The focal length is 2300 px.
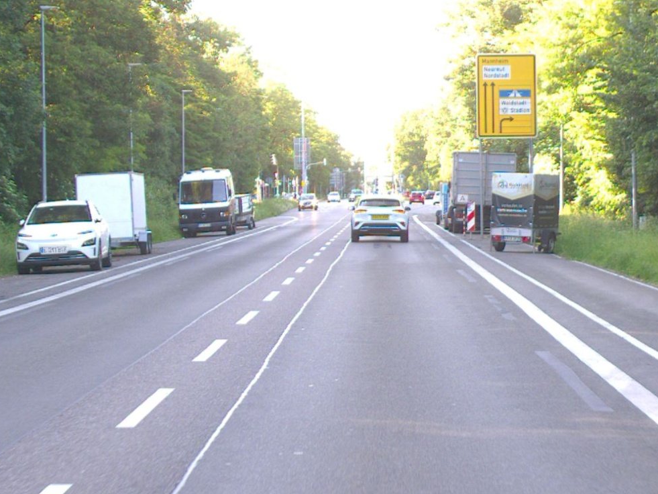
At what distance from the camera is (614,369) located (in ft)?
67.3

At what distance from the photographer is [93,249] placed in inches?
1955

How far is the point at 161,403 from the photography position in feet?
55.4

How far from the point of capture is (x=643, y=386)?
61.4 ft

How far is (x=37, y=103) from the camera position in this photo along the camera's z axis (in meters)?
78.8

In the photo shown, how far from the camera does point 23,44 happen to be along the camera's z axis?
256ft

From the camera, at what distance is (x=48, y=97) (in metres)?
78.6

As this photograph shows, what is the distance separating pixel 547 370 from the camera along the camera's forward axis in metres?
20.2
